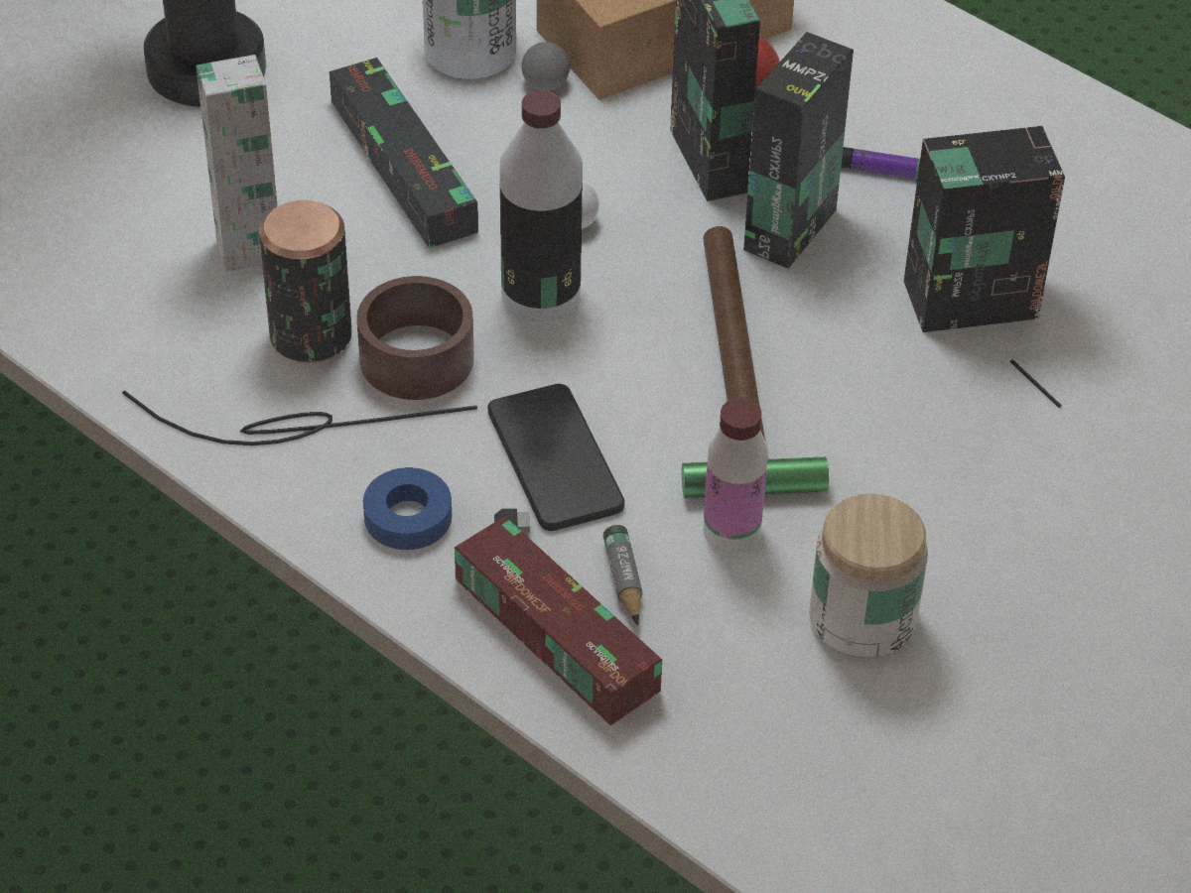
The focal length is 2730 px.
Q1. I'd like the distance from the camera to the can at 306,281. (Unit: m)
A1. 2.11 m

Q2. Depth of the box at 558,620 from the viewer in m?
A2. 1.95 m

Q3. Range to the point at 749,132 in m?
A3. 2.27 m

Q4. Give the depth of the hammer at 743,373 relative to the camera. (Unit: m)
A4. 2.14 m

